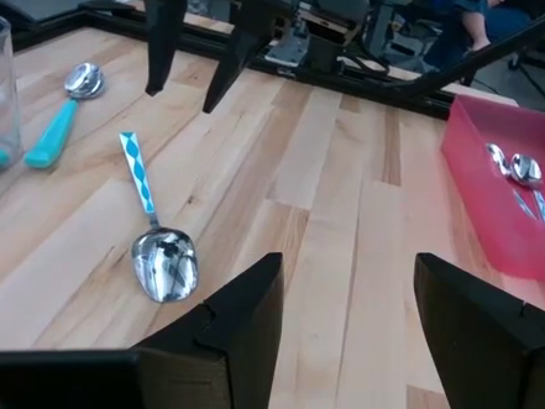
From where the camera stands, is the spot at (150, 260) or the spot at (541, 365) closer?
The spot at (541, 365).
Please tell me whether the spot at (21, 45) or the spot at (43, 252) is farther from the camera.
The spot at (21, 45).
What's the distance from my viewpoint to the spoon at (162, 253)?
28.5 cm.
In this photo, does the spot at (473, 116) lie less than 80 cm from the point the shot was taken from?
Yes.
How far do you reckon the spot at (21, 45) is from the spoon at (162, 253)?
40.6 cm.
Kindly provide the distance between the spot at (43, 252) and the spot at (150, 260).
7.3 cm.
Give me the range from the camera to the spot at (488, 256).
34.7 cm.
